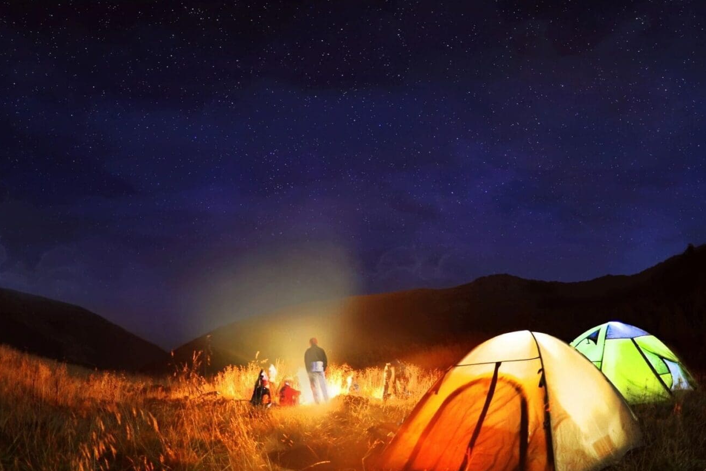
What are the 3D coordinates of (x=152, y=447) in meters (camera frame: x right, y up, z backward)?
(-2.34, -2.49, -5.95)

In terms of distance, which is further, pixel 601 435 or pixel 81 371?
pixel 81 371

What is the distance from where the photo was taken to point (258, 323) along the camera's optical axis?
201ft

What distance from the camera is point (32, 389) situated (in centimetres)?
1249

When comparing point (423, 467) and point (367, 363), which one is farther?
point (367, 363)

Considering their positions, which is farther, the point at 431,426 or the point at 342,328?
the point at 342,328

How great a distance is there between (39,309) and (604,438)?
59.4 metres

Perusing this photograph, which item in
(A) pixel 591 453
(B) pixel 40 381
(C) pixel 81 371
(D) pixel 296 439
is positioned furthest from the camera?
(C) pixel 81 371

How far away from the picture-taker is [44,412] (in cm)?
902

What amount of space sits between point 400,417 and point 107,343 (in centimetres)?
5239

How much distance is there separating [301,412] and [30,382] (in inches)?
314

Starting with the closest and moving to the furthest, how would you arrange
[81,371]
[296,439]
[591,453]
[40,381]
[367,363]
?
[591,453], [296,439], [40,381], [81,371], [367,363]

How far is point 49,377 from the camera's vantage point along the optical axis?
48.0ft

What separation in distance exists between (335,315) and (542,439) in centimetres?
5870

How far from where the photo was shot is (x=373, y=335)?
52.0 metres

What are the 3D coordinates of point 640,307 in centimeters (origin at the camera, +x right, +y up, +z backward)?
(1775, -444, -3071)

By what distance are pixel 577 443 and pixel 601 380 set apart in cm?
114

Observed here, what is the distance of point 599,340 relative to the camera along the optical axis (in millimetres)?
10498

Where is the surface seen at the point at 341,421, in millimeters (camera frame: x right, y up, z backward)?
(-184, -3203, -8671)

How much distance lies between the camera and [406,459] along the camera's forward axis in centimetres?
573

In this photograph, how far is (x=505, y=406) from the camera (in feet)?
18.0

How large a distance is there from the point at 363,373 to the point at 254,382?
5.05 metres

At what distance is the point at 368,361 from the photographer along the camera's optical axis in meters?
28.3
